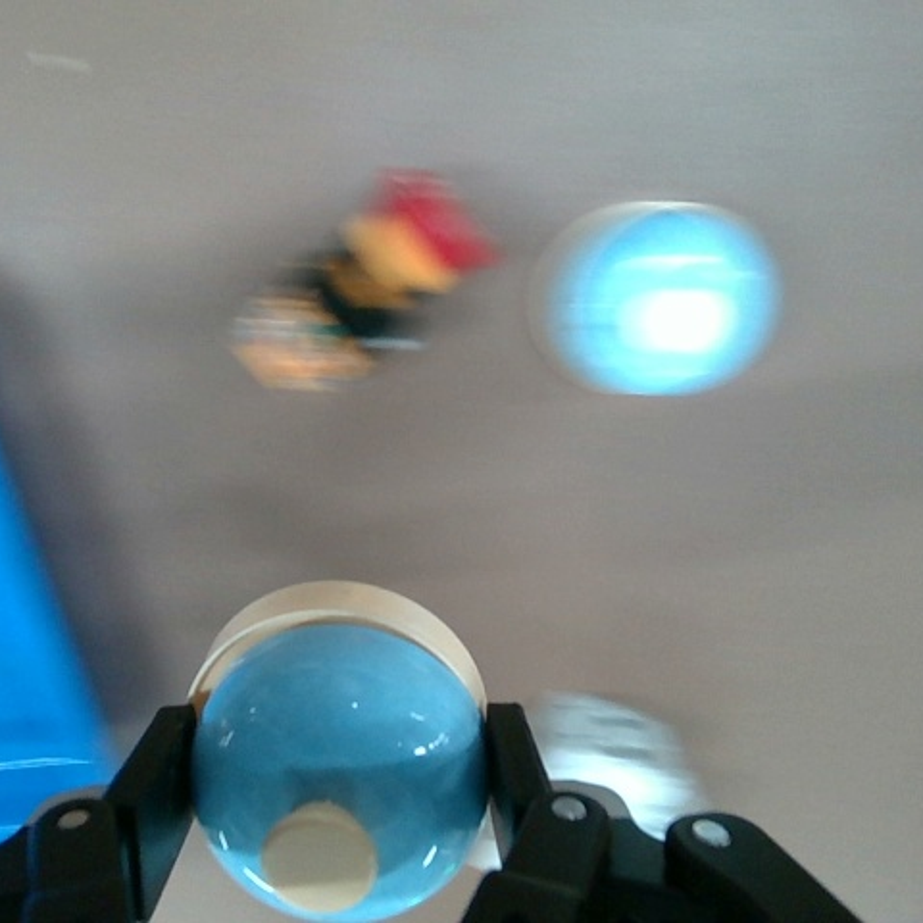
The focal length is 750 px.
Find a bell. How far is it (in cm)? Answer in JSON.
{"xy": [335, 768], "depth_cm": 12.6}
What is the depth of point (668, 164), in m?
0.241
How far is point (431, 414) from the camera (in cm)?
28.0
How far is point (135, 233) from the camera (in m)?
0.268
